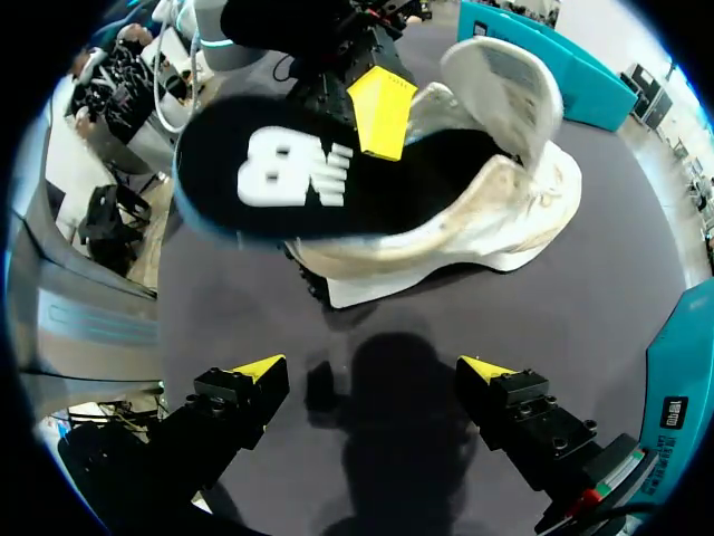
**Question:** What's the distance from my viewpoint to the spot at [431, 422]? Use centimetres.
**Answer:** 16.1 cm

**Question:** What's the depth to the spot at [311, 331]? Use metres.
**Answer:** 0.191 m

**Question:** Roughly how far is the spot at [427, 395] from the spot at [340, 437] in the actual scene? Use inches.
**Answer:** 3.2 in

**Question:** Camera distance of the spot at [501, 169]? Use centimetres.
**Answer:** 9.2 cm

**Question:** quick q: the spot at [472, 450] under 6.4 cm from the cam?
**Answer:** no

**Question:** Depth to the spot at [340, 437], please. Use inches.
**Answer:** 6.4 in

